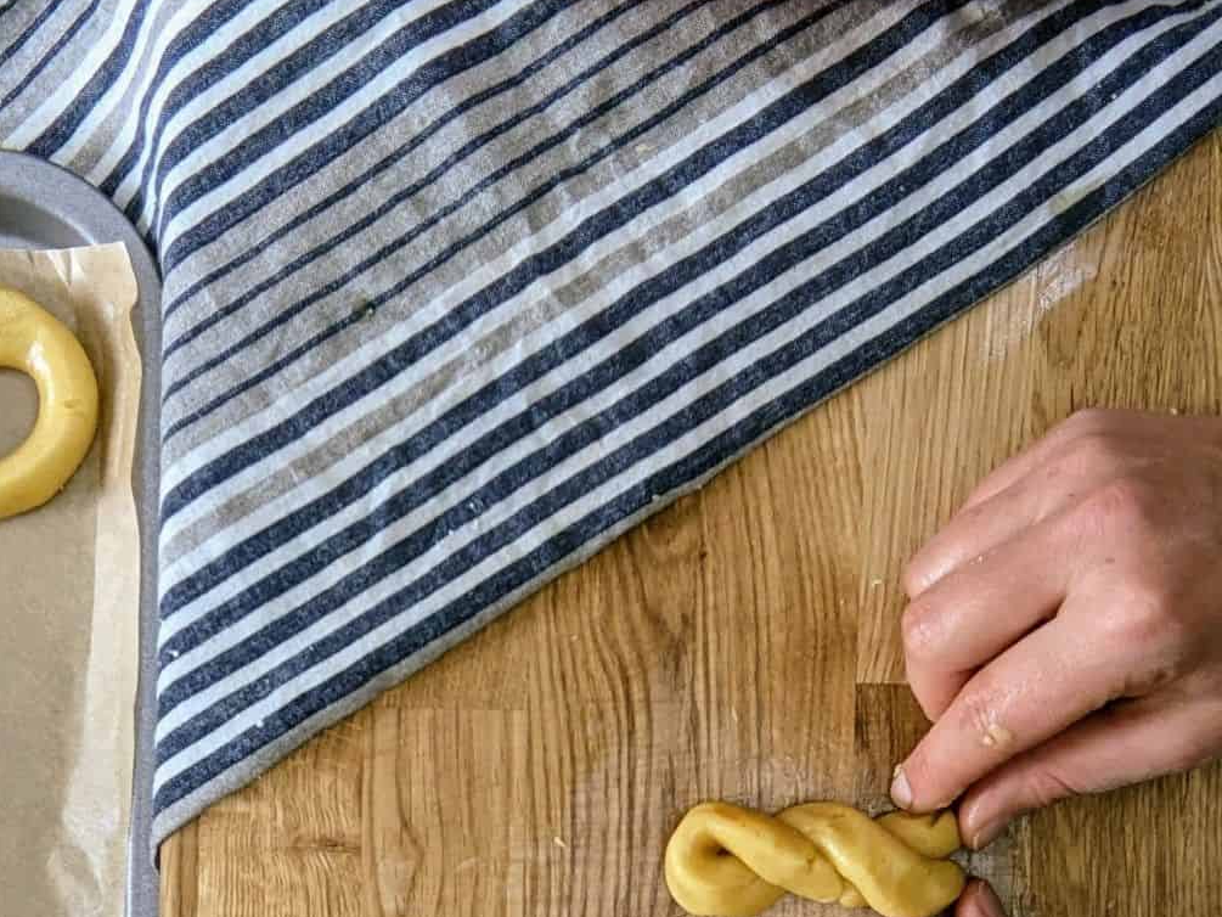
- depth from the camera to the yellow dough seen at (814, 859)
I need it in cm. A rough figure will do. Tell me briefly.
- Maybe 70 centimeters.
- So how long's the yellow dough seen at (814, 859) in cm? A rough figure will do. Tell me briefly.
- Probably 8 centimeters.
